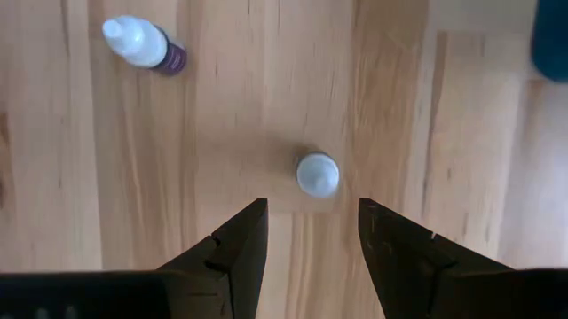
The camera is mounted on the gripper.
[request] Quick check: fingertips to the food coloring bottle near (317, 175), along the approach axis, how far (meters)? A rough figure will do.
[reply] 0.01 m or so.
